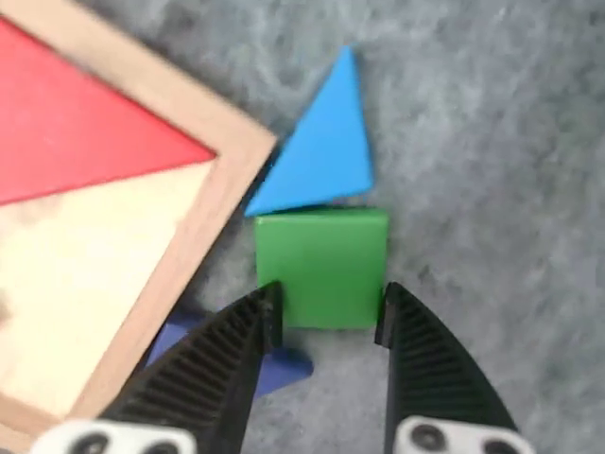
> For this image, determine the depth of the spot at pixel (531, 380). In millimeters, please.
I'd say 147 millimeters.
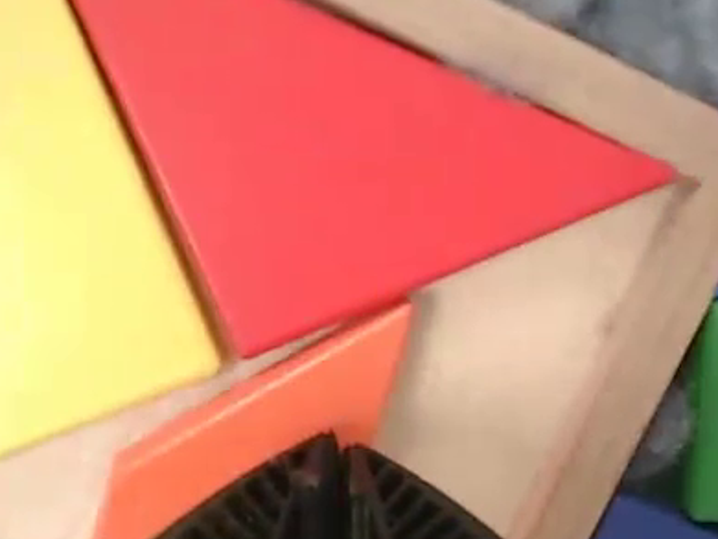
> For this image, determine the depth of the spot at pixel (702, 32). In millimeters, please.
I'd say 128 millimeters.
